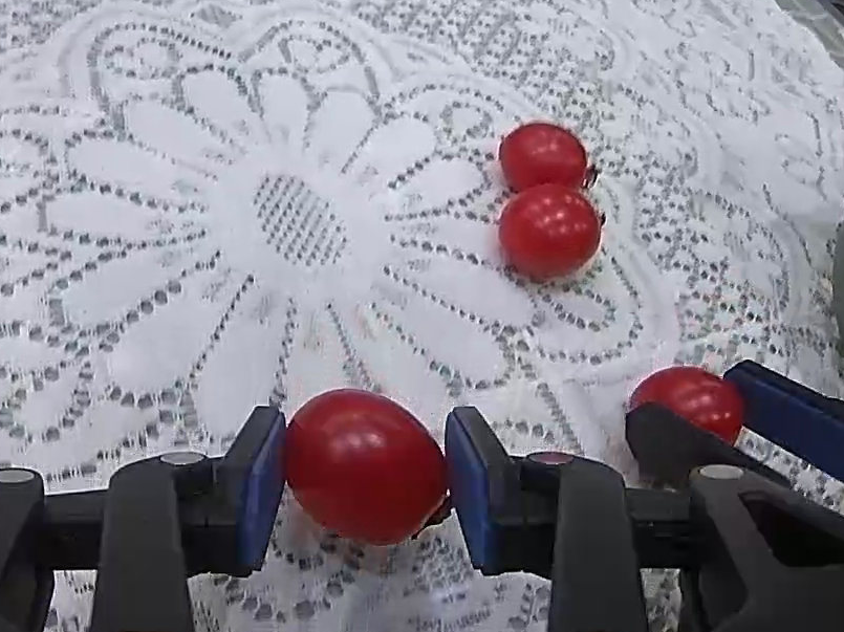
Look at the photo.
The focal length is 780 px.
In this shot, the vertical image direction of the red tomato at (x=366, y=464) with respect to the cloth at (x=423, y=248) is down.
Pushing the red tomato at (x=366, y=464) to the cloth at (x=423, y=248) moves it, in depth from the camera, farther
